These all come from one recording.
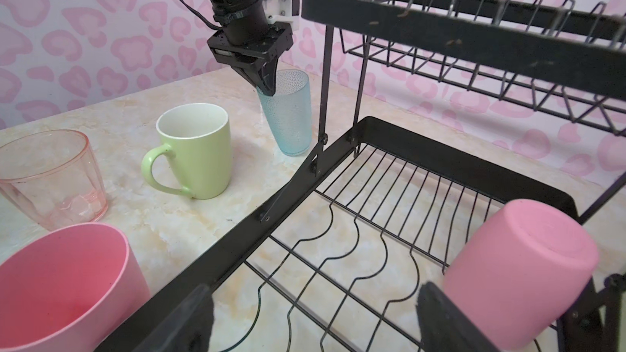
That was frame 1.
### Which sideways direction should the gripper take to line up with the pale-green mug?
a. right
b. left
b

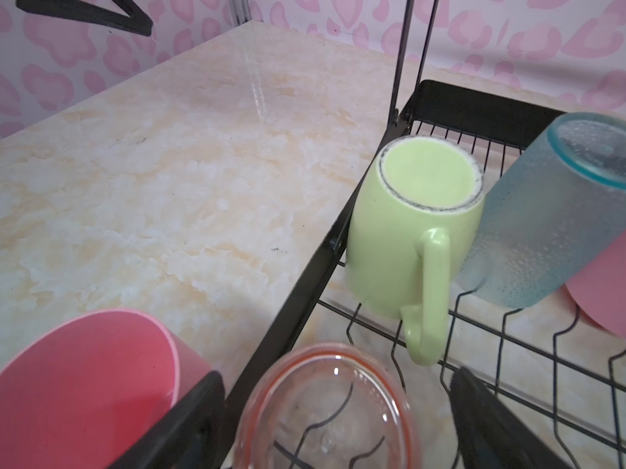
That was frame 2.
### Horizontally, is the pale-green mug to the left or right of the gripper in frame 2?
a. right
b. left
a

